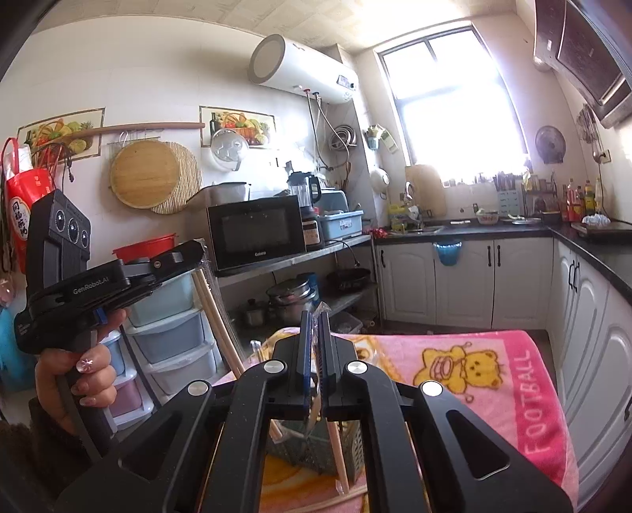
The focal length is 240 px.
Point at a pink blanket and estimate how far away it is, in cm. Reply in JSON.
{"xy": [497, 371], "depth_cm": 37.2}
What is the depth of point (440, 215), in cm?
180.0
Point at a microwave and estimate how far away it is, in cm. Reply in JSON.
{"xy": [255, 230], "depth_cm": 96.0}
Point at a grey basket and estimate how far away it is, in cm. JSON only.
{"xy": [312, 453], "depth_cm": 25.4}
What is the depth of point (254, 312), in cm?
122.8
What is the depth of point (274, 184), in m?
1.54
